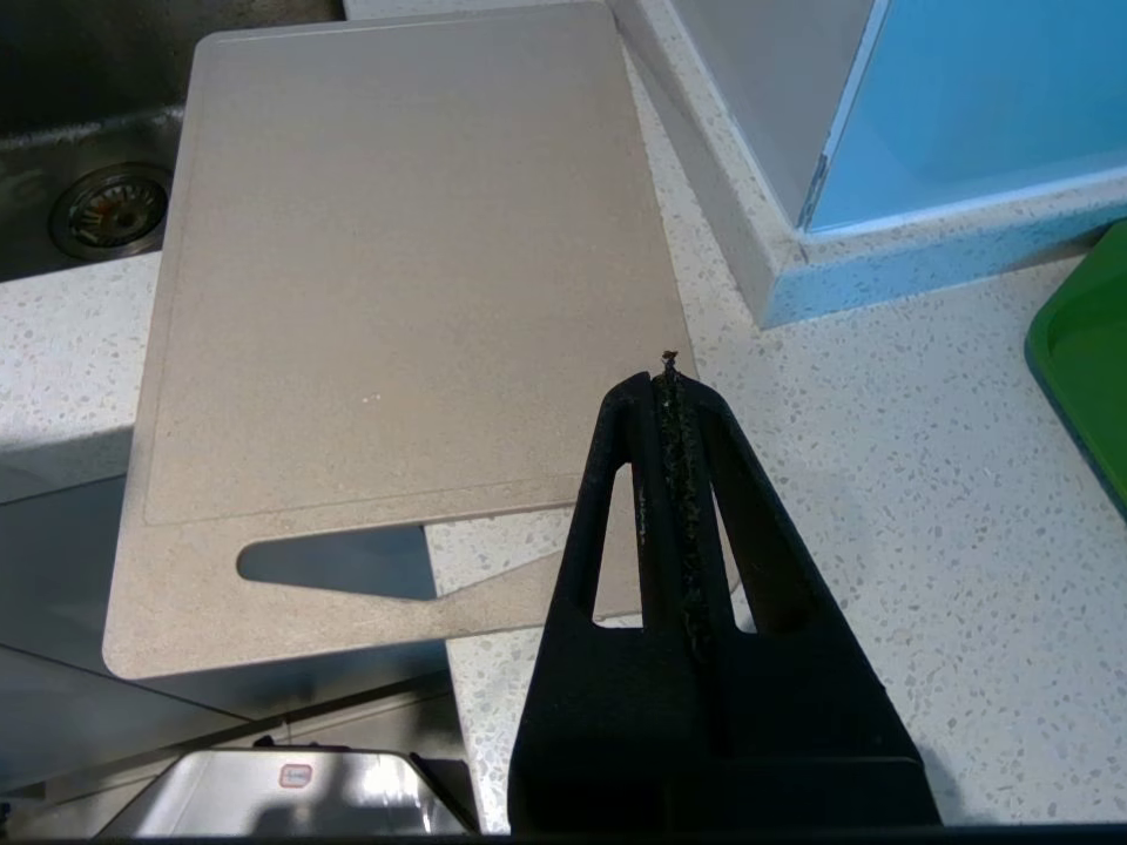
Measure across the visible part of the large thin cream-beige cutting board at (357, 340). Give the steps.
Real size: about 25.0 cm
Endpoints: (147, 357), (683, 314)
Size in the image = sqrt((683 - 147)^2 + (357 - 314)^2) = 538 px
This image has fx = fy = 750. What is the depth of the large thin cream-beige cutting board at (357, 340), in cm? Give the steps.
Depth = focal length * real size / size in the image = 750 * 25.0 / 538 = 34.9 cm
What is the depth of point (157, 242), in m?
0.65
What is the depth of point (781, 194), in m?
0.31
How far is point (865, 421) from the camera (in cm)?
32.2
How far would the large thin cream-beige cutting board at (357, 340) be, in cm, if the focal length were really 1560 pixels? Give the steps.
Depth = focal length * real size / size in the image = 1560 * 25.0 / 538 = 72.5 cm
